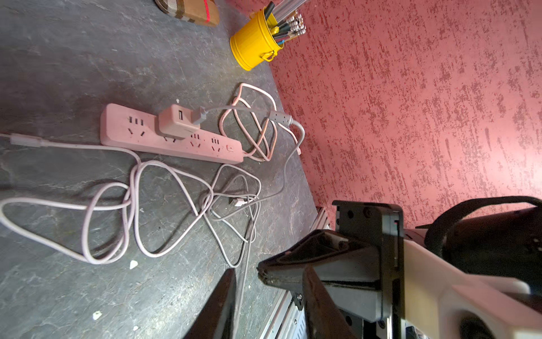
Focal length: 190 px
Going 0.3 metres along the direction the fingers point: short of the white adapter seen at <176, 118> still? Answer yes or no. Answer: no
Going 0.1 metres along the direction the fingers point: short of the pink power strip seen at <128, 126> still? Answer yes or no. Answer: yes
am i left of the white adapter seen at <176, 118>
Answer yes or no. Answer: no
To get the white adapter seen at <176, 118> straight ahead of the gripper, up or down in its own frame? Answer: To aim directly at the white adapter seen at <176, 118>, the end effector must shift, in its own frame, up.
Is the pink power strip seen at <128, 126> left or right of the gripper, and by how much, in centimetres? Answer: Measured left/right from the fingertips, the pink power strip seen at <128, 126> sits 17.1 centimetres left.
